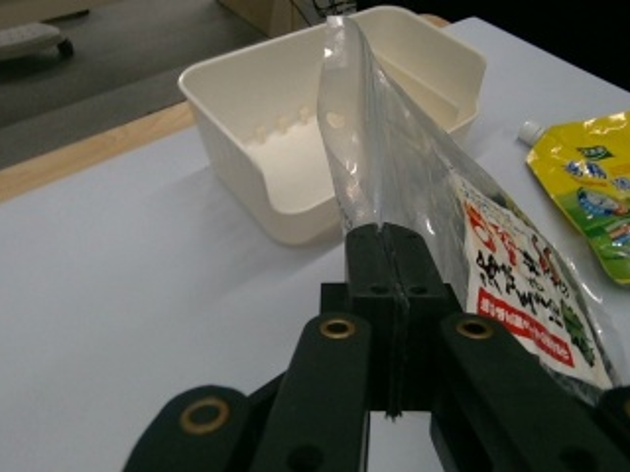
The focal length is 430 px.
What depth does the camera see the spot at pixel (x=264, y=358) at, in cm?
28.2
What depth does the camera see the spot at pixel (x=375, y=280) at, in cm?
8.6
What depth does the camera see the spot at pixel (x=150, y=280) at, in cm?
32.0
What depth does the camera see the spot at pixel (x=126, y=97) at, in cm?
146.8
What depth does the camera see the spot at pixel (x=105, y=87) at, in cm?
150.2
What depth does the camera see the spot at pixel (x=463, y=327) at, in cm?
7.2
